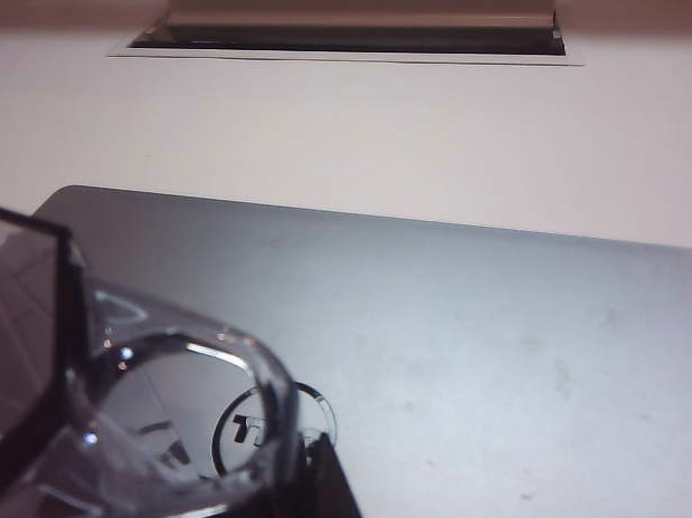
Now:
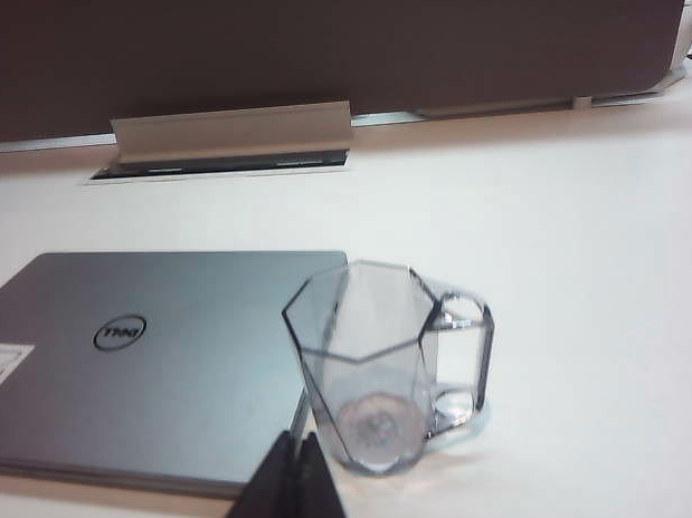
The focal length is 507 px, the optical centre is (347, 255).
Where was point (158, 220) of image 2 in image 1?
[260, 132]
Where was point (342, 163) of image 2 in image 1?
[559, 52]
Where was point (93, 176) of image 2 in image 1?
[131, 44]
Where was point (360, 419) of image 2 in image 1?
out of view
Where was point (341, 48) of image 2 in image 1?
out of view
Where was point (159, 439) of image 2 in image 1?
out of view
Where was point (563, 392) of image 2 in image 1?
out of view
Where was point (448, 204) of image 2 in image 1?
out of view
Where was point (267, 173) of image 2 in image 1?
[428, 60]
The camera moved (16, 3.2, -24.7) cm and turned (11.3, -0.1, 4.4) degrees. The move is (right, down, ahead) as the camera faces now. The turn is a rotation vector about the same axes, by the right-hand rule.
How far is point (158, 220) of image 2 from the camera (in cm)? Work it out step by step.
Same point in image 1: (260, 132)
Lens distortion: small
Without the rotation = (260, 132) rotated by (-11.3, 0.1, -4.4) degrees = (258, 241)
Shift in x = 258 - 158 = 100 px
Pixels from centre = 258 - 347 = -89 px
Depth = (focal length × move right - pixels from centre × move ahead) / shift = (507 × 16 - (-89) × (-24.7)) / 100 = (8112 - 2198.3) / 100 = 5913.7 / 100 = 59.1 cm
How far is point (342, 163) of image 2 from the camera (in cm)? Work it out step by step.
Same point in image 1: (559, 52)
Lens distortion: small
Without the rotation = (559, 52) rotated by (-11.3, 0.1, -4.4) degrees = (536, 146)
Shift in x = 536 - 342 = 194 px
Pixels from centre = 536 - 347 = 189 px
Depth = (focal length × move right - pixels from centre × move ahead) / shift = (507 × 16 - 189 × (-24.7)) / 194 = (8112 - (-4668.3)) / 194 = 12780.3 / 194 = 65.9 cm
